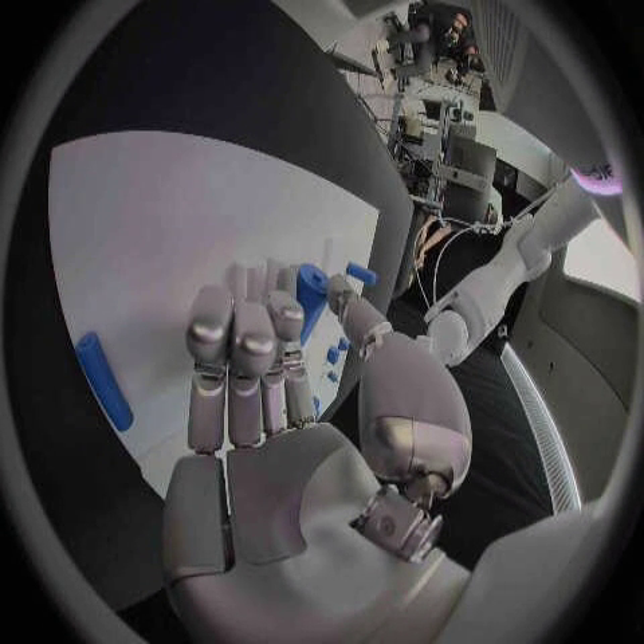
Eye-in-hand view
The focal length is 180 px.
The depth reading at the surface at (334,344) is 32.3 centimetres.
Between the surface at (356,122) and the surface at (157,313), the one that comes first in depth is the surface at (157,313).
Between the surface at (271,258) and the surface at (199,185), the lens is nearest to the surface at (199,185).
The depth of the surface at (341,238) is 22.7 centimetres.
